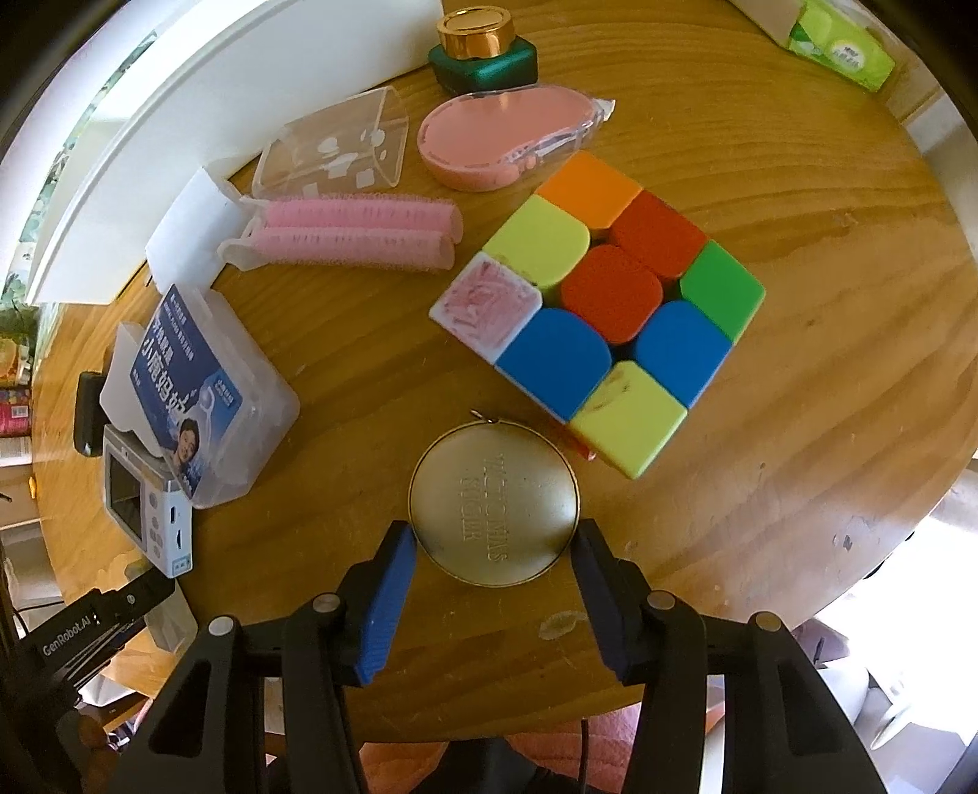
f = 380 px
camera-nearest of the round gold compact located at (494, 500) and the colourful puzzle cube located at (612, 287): the colourful puzzle cube
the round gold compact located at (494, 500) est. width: 53 millimetres
